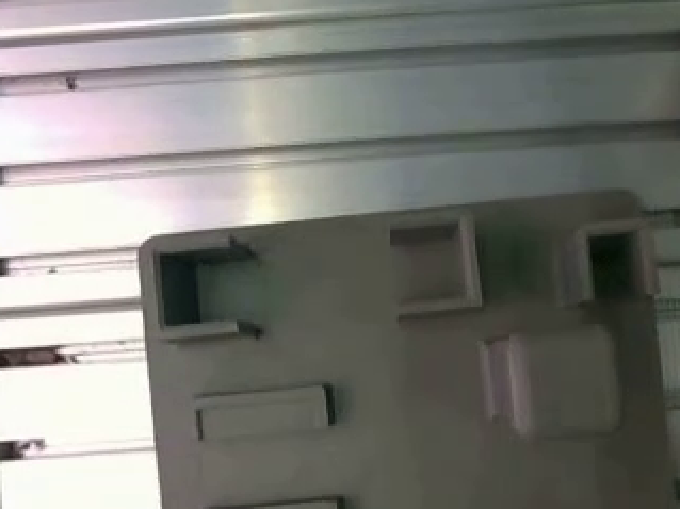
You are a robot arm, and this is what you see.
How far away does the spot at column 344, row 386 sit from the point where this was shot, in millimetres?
Roughly 353 millimetres
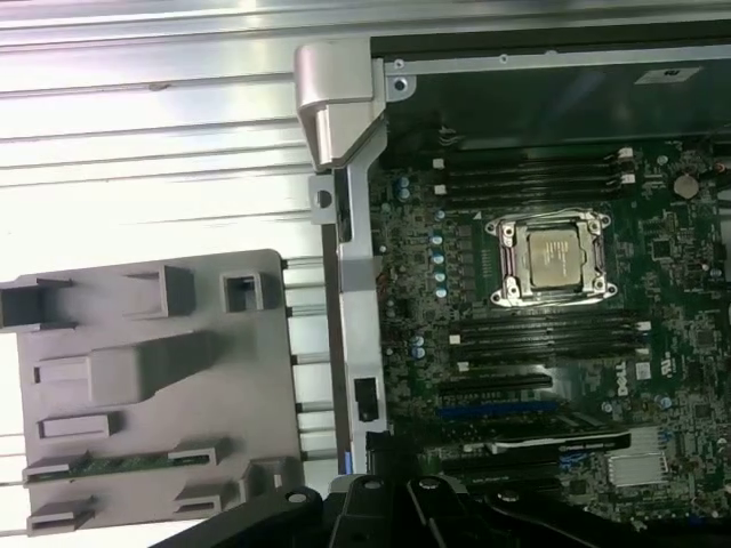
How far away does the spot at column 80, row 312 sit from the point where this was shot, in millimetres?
Roughly 361 millimetres
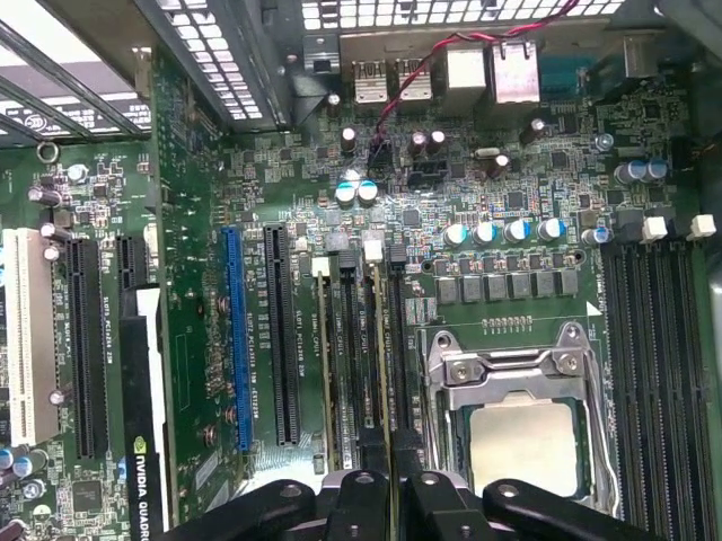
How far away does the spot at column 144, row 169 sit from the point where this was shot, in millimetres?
Roughly 191 millimetres
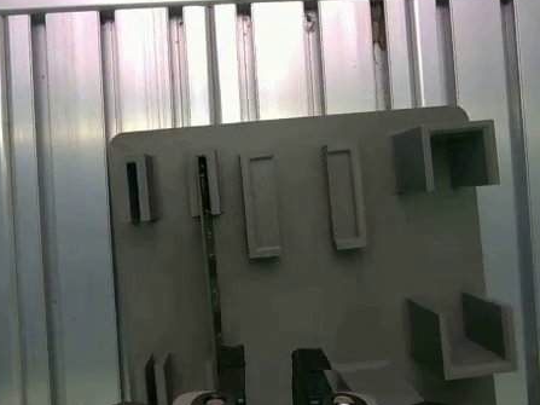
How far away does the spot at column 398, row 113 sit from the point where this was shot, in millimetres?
Roughly 277 millimetres
